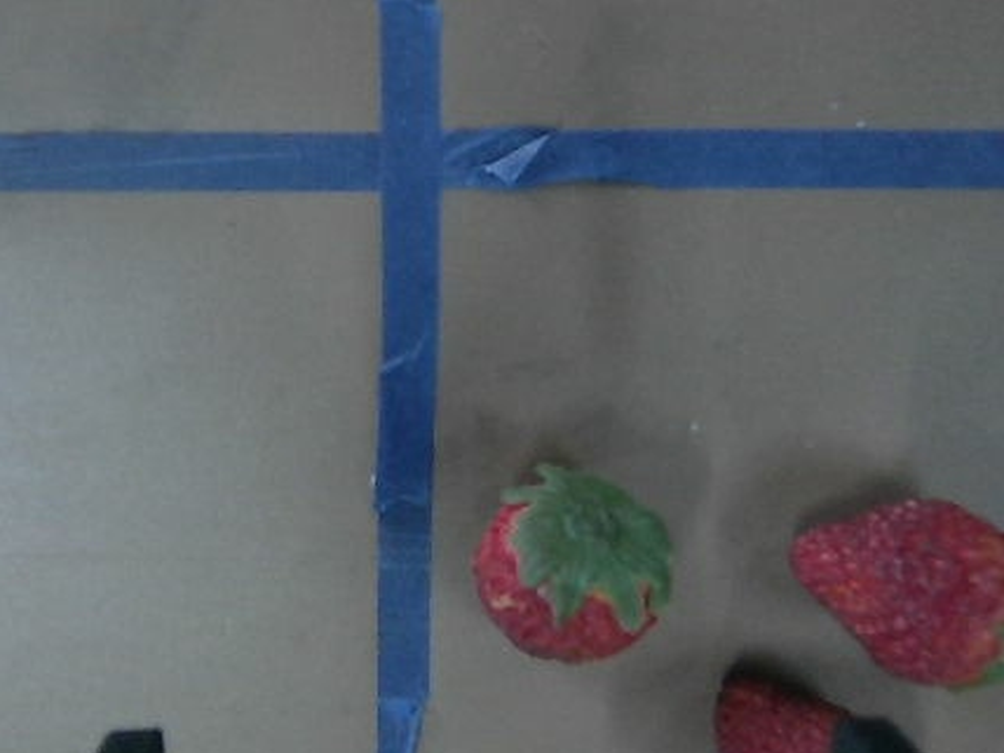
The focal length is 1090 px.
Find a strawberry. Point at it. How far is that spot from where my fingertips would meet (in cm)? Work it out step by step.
Where the fingertips would meet: at (492, 750), depth ≈ 16.0 cm
Strawberry: at (571, 564), depth ≈ 17.5 cm
Ahead = object depth − fingertip depth = 17.5 − 16.0 = 1.5 cm
Right of the fingertips ≈ 1.4 cm
Down from the fingertips ≈ -2.5 cm
Distance = √(ahead² + right² + down²) = √(1.5² + 1.4² + (-2.5)²) = 3.2 cm
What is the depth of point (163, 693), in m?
0.209
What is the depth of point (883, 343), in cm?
19.5
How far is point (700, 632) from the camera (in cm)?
20.8
